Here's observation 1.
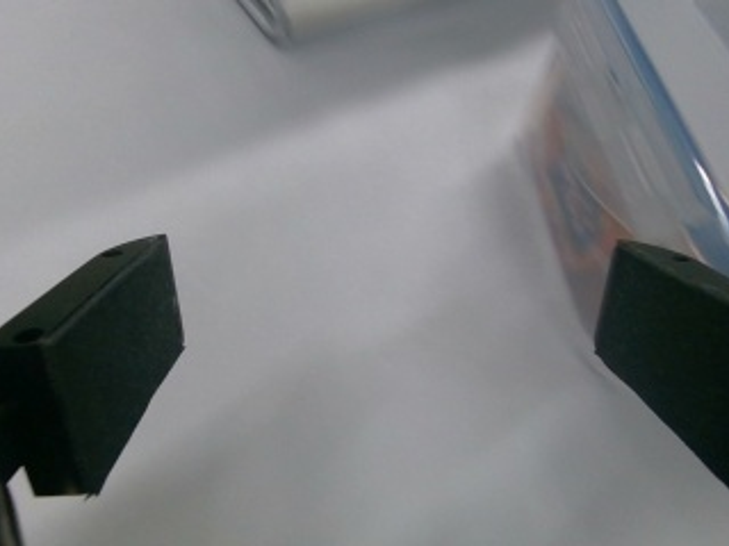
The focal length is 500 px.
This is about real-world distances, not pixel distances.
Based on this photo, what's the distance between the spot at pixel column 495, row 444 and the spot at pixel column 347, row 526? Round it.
The actual distance between the spot at pixel column 495, row 444 and the spot at pixel column 347, row 526 is close to 5cm.
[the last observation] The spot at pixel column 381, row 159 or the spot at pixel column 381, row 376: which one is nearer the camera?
Weighing the spot at pixel column 381, row 159 against the spot at pixel column 381, row 376 for camera distance, the nearer is the spot at pixel column 381, row 376.
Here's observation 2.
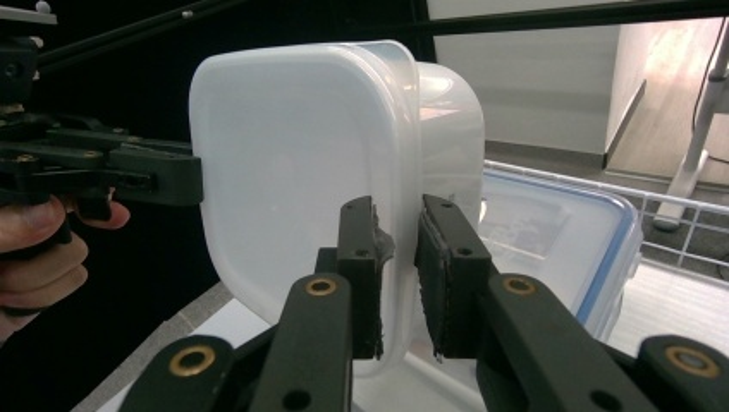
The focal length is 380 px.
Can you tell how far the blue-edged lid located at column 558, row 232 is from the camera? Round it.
The depth of the blue-edged lid located at column 558, row 232 is 20cm.
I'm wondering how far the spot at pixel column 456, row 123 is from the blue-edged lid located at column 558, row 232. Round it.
The distance separating the blue-edged lid located at column 558, row 232 and the spot at pixel column 456, row 123 is roughly 9cm.
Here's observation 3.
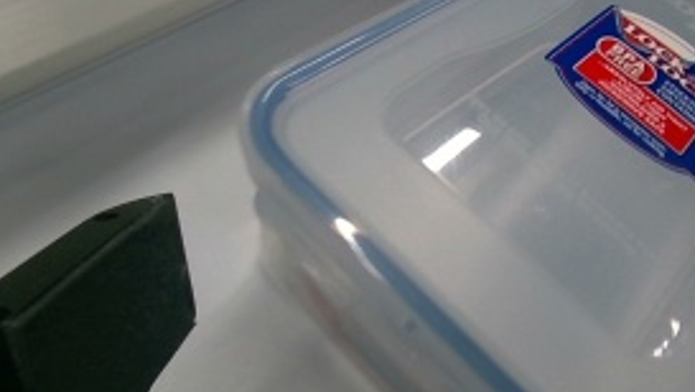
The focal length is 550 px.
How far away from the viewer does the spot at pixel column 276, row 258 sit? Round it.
The camera depth at the spot at pixel column 276, row 258 is 18cm.
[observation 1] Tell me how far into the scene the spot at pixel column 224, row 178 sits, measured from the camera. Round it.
Relative to the camera, the spot at pixel column 224, row 178 sits at a depth of 18cm.
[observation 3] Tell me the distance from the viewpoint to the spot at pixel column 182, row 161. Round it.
Along the camera's viewing axis, the spot at pixel column 182, row 161 is 20cm out.
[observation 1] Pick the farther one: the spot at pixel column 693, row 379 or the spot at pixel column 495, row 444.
Of the spot at pixel column 693, row 379 and the spot at pixel column 495, row 444, the one with the larger depth is the spot at pixel column 495, row 444.
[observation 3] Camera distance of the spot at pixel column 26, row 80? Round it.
The estimated depth of the spot at pixel column 26, row 80 from the camera is 19cm.
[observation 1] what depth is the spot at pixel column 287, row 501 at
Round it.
The range from the camera to the spot at pixel column 287, row 501 is 13cm.
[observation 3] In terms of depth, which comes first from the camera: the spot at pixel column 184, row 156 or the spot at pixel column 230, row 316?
Between the spot at pixel column 184, row 156 and the spot at pixel column 230, row 316, the one that comes first in depth is the spot at pixel column 230, row 316.
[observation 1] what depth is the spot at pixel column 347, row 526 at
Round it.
Relative to the camera, the spot at pixel column 347, row 526 sits at a depth of 12cm.
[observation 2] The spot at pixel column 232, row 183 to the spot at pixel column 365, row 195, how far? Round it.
The segment joining the spot at pixel column 232, row 183 and the spot at pixel column 365, row 195 has a length of 9cm.
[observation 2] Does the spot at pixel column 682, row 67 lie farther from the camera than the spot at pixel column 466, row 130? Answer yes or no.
Yes.
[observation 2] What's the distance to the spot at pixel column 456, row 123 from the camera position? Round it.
From where the picture was taken, the spot at pixel column 456, row 123 is about 15cm away.
